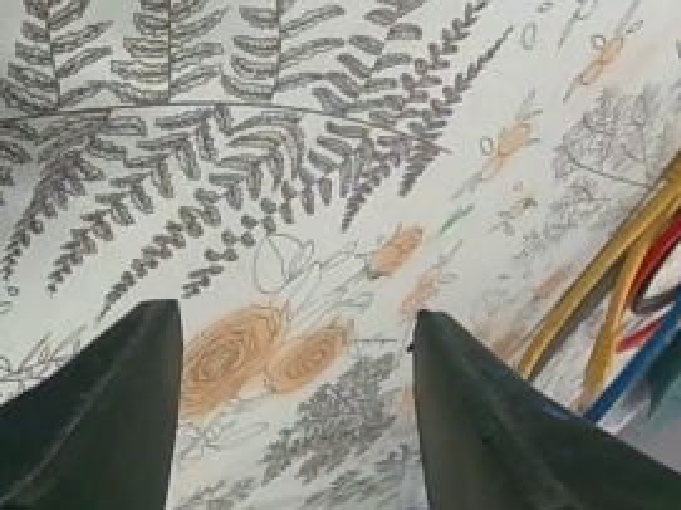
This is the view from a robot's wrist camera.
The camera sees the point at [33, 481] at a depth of 8.1 cm.
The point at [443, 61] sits 21.1 cm from the camera.
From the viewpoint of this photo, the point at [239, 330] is 23.6 cm away.
